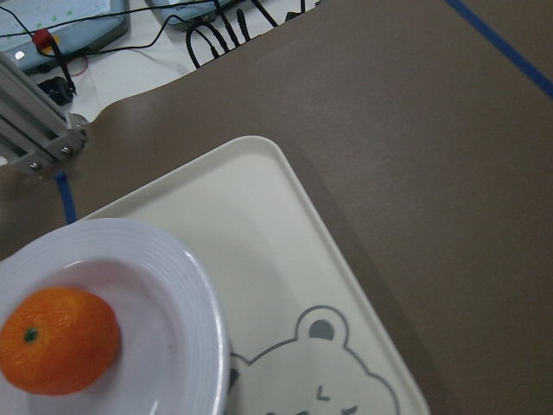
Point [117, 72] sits 59.3 cm from the camera.
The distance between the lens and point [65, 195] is 36.8 cm.
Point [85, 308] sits 26.6 cm from the camera.
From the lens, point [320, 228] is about 29.2 cm away.
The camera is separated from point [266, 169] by 33.3 cm.
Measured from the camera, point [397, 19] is 37.3 cm away.
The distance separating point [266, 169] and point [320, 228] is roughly 7.4 cm.
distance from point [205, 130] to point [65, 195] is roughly 14.2 cm
